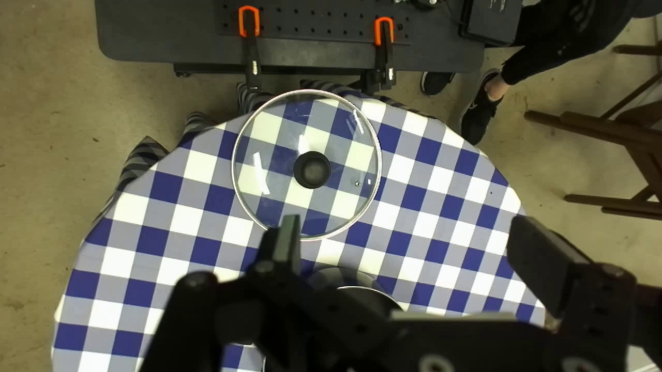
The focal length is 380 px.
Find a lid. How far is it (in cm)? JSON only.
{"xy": [306, 154], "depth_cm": 61.0}
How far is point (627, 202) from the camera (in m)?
1.46
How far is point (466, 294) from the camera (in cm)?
73.9
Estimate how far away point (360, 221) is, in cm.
66.3
